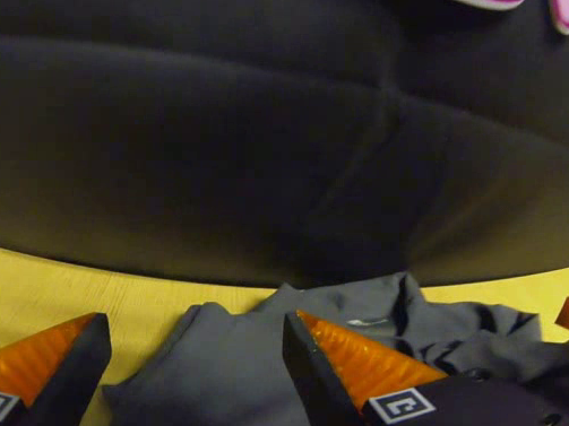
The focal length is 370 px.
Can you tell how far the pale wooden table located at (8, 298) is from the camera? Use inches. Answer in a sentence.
I'd estimate 10.1 inches.
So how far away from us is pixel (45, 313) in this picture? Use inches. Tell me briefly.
About 10.2 inches.
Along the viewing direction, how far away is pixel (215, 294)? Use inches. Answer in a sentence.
I'd say 13.5 inches.
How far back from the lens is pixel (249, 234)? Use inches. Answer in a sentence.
That's 10.8 inches.
